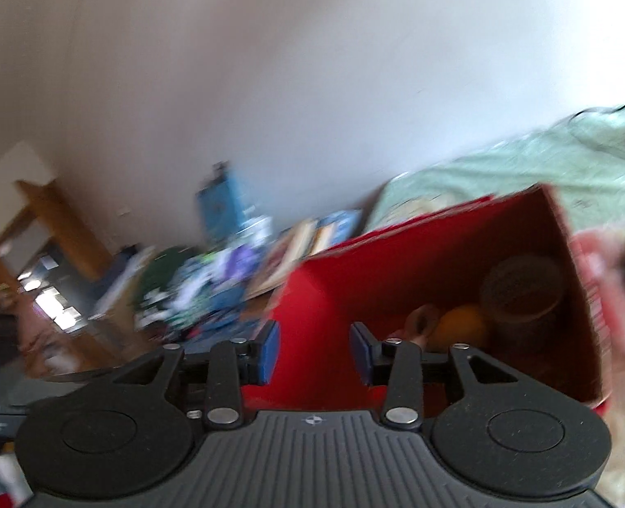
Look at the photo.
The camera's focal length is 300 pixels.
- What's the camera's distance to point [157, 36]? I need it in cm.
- 63.9 centimetres.
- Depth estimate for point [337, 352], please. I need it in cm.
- 39.6 centimetres.
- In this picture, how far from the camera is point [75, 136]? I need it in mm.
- 1220 millimetres.
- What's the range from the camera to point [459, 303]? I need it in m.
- 0.322 metres.
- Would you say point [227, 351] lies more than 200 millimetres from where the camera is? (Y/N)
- N.
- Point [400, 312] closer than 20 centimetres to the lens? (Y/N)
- N.
